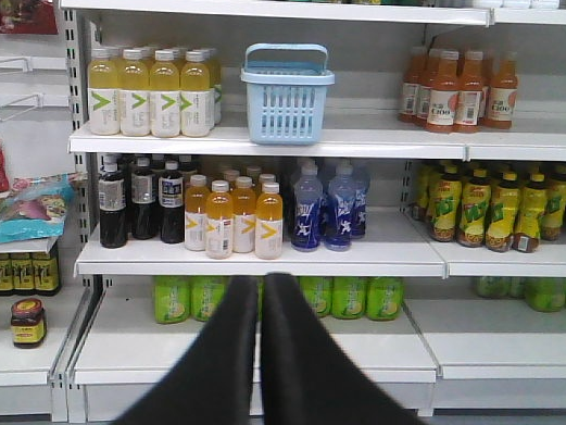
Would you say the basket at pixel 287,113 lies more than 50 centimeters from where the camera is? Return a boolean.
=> True
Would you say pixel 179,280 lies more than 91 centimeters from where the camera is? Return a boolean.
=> True
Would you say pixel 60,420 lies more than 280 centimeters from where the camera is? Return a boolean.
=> False
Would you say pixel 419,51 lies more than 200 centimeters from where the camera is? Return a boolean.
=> False
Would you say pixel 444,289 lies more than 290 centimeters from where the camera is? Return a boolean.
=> False
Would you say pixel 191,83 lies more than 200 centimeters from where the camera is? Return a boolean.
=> False
